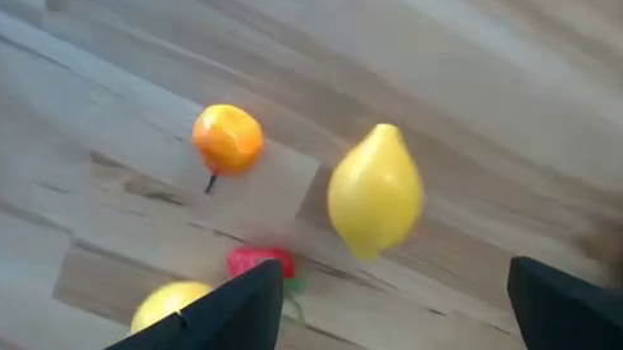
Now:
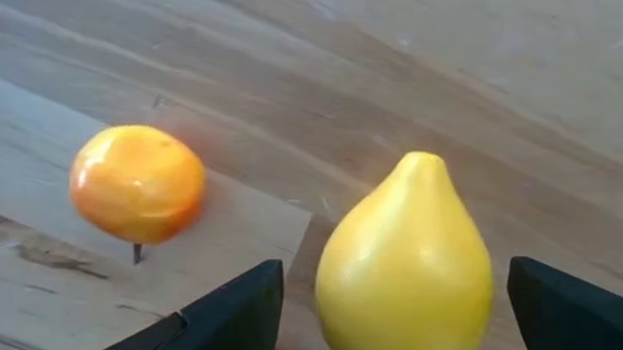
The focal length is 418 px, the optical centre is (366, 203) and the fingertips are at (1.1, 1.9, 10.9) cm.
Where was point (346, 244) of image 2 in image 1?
[346, 171]
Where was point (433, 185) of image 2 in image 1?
[393, 141]
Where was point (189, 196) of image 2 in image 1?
[258, 145]
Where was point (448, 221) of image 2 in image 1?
[399, 160]
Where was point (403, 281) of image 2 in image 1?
[375, 191]
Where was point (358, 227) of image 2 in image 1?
[352, 163]
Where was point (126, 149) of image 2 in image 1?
[227, 115]
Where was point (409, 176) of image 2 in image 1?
[380, 135]
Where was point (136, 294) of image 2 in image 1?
[203, 216]
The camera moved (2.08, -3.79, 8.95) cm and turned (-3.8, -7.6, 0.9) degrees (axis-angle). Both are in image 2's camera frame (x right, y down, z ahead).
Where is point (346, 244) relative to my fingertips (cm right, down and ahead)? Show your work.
In image 1: (346, 171)
Lens distortion: small
Without the rotation = (346, 171) rotated by (3.8, 7.6, -0.9) degrees = (401, 143)
Parallax in y = 143 - 244 = -101 px
Pixels from centre = 143 - 203 = -60 px
Depth = (focal length * move down - pixels from centre * move ahead) / parallax = (418 * (-3.79) - (-60) * 8.95) / (-101) = (-1584.22 - (-537)) / (-101) = -1047.22 / (-101) = 10.4 cm
Right of the camera = (x - centre x) * depth / focal length = (346 - 366) * 10.4 / 418 = -0.5 cm
Down from the camera = (y - centre y) * depth / focal length = (244 - 203) * 10.4 / 418 = 1.0 cm
From the fingertips = (right, down, depth) - fingertips = (-0.5, 1.0, 10.4) - (1.1, 1.9, 10.9) = (-1.6, -0.9, -0.5) cm
Would closing now pinch that exact spot? maybe
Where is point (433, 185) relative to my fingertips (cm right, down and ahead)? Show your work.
In image 1: (393, 141)
Lens distortion: small
Without the rotation = (393, 141) rotated by (3.8, 7.6, -0.9) degrees = (449, 110)
Parallax in y = 110 - 185 = -75 px
Pixels from centre = 110 - 203 = -93 px
Depth = (focal length * move down - pixels from centre * move ahead) / parallax = (418 * (-3.79) - (-93) * 8.95) / (-75) = (-1584.22 - (-832.35)) / (-75) = -751.87 / (-75) = 10.0 cm
Right of the camera = (x - centre x) * depth / focal length = (433 - 366) * 10.0 / 418 = 1.6 cm
Down from the camera = (y - centre y) * depth / focal length = (185 - 203) * 10.0 / 418 = -0.4 cm
From the fingertips = (right, down, depth) - fingertips = (1.6, -0.4, 10.0) - (1.1, 1.9, 10.9) = (0.5, -2.3, -0.9) cm
Would closing now pinch that exact spot? no
